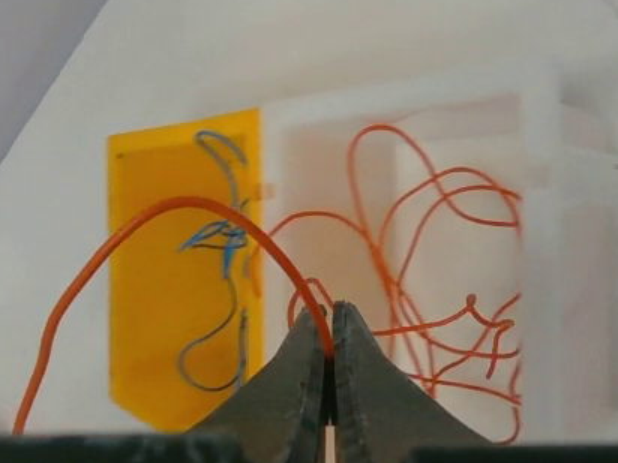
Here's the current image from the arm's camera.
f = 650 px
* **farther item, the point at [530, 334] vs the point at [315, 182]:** The point at [315, 182]
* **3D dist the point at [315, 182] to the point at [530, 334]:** 0.111 m
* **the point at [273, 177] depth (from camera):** 0.254 m
